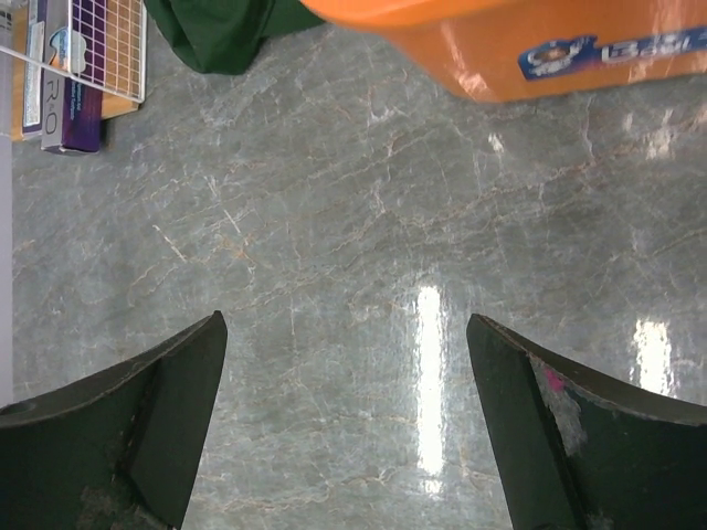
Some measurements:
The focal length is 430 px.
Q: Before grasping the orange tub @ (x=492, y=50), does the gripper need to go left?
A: Nope.
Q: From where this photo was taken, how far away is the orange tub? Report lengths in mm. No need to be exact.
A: 190 millimeters.
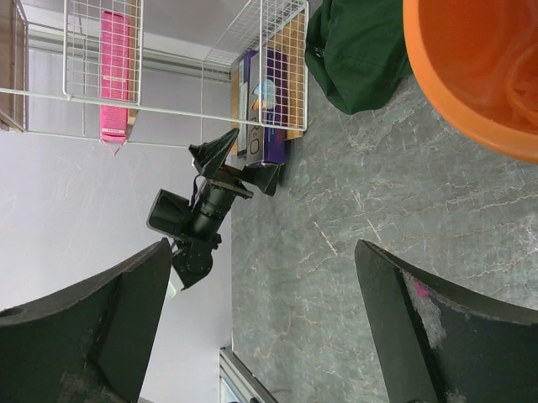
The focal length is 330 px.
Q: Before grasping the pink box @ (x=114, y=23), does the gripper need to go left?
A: Yep.
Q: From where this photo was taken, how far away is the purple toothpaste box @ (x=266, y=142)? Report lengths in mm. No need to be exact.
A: 532 millimeters.
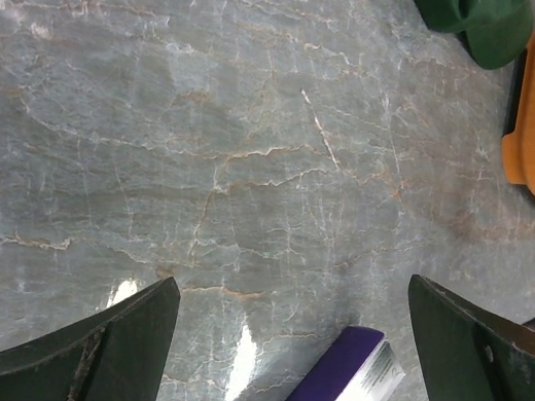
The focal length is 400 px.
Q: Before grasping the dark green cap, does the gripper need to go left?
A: Nope.
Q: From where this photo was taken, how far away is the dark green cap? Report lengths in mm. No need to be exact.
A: 384 millimeters.
